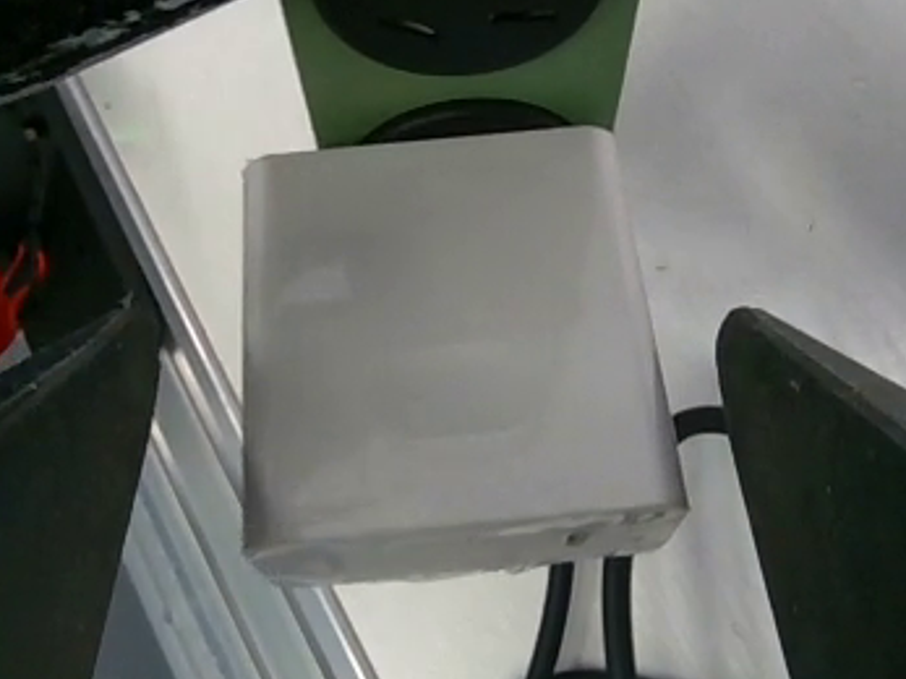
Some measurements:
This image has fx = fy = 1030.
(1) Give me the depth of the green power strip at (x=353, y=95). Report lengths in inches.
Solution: 5.4 inches
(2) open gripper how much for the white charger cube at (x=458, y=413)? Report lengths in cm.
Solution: 5.1 centimetres
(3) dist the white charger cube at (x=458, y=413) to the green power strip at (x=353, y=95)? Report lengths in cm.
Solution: 4.4 centimetres
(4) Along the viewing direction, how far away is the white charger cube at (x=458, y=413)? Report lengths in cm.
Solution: 12.5 centimetres
